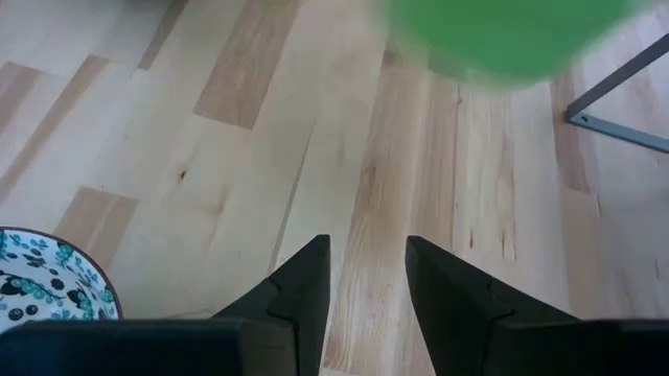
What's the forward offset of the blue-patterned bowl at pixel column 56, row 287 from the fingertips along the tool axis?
4.8 centimeters

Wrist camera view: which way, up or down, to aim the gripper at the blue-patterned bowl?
down

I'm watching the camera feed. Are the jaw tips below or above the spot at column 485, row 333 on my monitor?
above

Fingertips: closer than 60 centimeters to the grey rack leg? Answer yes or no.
yes

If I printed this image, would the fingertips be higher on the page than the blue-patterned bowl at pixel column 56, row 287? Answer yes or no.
yes

